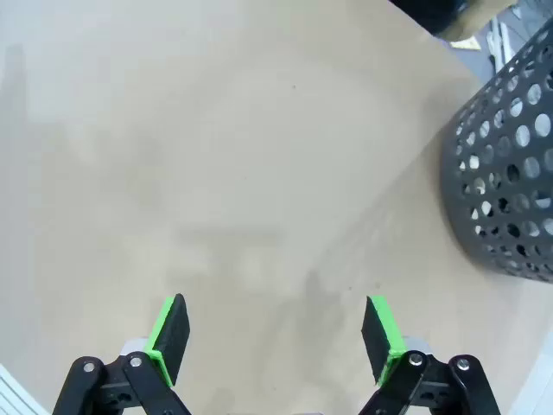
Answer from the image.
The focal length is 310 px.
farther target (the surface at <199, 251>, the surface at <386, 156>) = surface at <386, 156>
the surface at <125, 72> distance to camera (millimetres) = 232
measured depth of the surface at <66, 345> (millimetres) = 195
